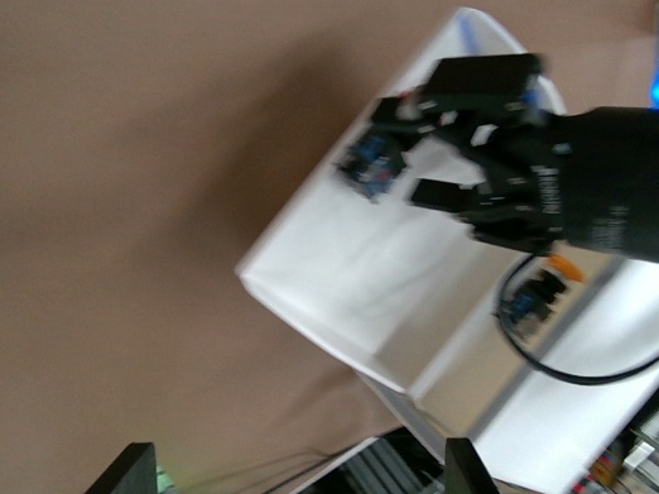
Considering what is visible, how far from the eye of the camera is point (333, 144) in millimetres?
524

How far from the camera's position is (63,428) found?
0.516 metres

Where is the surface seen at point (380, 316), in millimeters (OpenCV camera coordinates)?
(49, 67, 468)

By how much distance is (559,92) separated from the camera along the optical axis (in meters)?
0.676

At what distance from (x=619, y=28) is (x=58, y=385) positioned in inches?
32.53

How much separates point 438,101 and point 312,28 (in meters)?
0.208

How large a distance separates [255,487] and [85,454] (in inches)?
11.70

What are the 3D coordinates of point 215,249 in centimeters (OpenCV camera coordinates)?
(-11.8, 0.3, 50.9)

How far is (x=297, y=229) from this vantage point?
381mm

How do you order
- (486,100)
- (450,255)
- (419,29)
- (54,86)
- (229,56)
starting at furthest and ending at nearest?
(419,29), (450,255), (229,56), (54,86), (486,100)

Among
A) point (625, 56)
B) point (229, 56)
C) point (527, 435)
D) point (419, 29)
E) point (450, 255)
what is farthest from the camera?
point (625, 56)

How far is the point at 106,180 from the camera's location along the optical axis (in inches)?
16.55

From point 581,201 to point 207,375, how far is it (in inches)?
18.41

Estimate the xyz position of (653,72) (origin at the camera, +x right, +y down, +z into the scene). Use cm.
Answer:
(51.3, -27.6, 77.3)

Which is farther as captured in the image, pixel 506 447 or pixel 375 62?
pixel 375 62

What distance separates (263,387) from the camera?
2.132 ft

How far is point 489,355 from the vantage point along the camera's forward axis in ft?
1.379

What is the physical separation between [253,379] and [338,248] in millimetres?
298

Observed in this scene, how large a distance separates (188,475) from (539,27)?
0.734 m

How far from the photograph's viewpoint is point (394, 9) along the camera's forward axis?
48.5 centimetres

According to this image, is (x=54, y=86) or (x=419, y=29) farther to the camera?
(x=419, y=29)

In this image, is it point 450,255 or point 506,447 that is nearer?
point 506,447

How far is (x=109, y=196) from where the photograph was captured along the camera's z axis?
42.8cm
